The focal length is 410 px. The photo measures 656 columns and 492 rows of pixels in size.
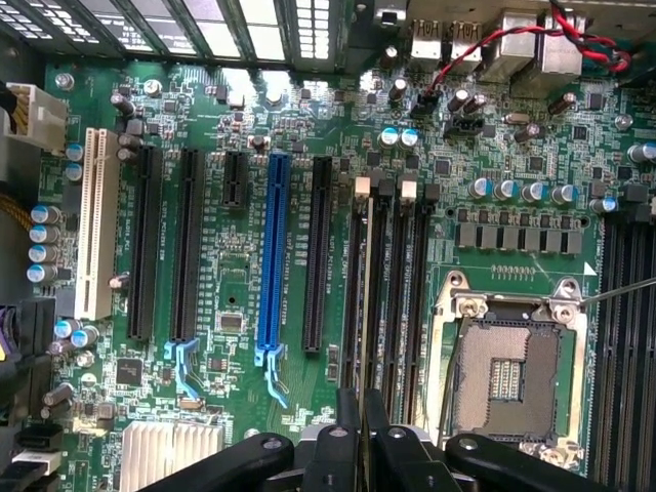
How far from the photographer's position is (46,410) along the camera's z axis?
7.18 inches

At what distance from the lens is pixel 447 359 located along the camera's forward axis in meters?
0.196

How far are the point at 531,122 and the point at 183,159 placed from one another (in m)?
0.168

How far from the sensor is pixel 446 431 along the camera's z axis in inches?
7.69

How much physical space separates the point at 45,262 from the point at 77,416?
76mm

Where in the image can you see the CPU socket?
(513,373)

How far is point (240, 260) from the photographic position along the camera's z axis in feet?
0.641

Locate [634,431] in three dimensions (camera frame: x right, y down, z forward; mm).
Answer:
(152, 89, 197)

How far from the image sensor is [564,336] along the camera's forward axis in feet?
0.648

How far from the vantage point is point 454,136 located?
197 millimetres

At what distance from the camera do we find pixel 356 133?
19.6 centimetres

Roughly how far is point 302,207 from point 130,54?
109 millimetres

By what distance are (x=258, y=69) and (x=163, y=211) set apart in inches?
3.28

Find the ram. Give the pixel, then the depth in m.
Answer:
[368,265], 0.192 m

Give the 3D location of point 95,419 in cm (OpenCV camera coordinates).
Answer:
(-11.2, 8.2, 19.4)

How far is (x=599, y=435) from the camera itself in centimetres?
19.5
